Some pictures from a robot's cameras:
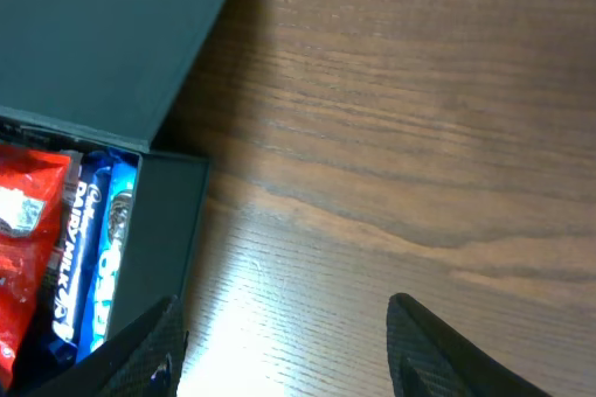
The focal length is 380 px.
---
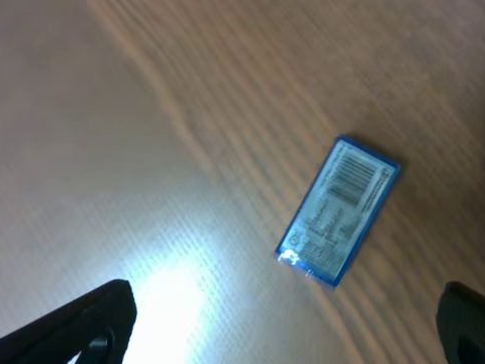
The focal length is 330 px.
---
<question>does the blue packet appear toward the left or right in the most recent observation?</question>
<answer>right</answer>
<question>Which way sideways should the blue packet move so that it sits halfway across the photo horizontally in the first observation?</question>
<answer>right</answer>
